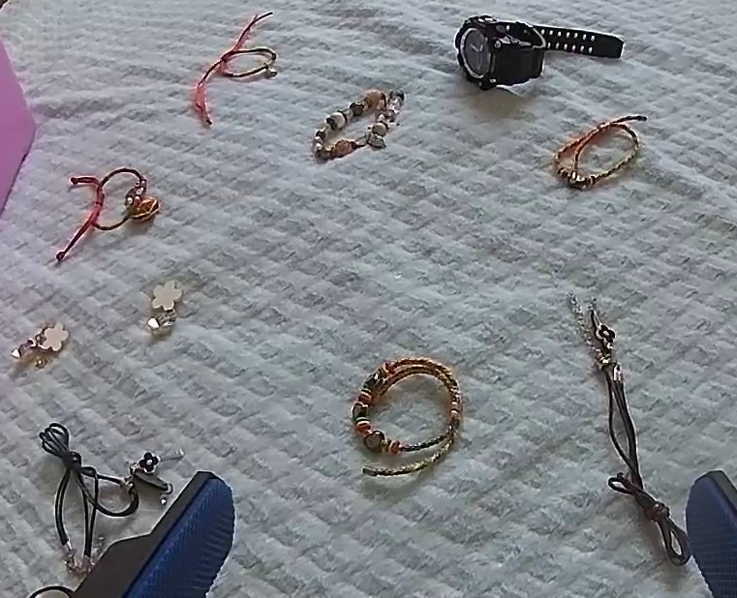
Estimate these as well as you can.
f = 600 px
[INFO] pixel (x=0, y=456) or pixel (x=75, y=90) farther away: pixel (x=75, y=90)
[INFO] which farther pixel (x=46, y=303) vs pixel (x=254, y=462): pixel (x=46, y=303)
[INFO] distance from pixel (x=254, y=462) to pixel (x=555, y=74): 13.7 inches
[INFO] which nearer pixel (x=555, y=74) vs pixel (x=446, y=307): pixel (x=446, y=307)
